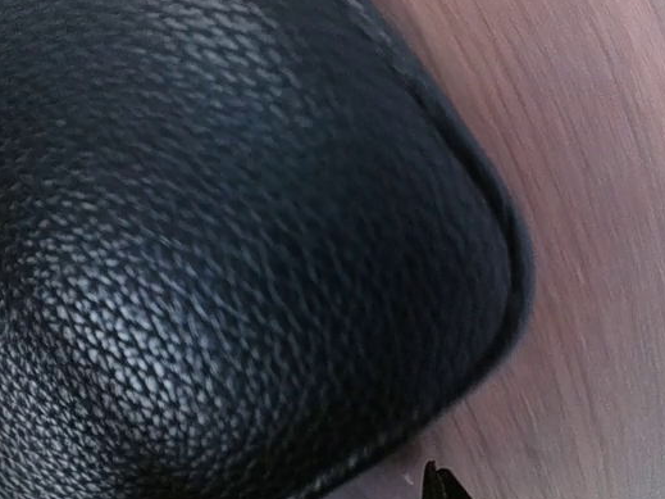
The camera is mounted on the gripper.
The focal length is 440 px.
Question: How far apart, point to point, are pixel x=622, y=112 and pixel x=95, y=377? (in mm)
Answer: Approx. 134 millimetres

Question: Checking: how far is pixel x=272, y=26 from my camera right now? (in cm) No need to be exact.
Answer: Approx. 7 centimetres

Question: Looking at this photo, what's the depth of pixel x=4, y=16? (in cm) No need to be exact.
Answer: Approx. 6 centimetres

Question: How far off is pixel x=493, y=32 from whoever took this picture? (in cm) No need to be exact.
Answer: Approx. 8 centimetres

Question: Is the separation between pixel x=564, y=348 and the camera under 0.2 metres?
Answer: Yes

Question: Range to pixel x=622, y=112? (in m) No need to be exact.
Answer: Approx. 0.09 metres

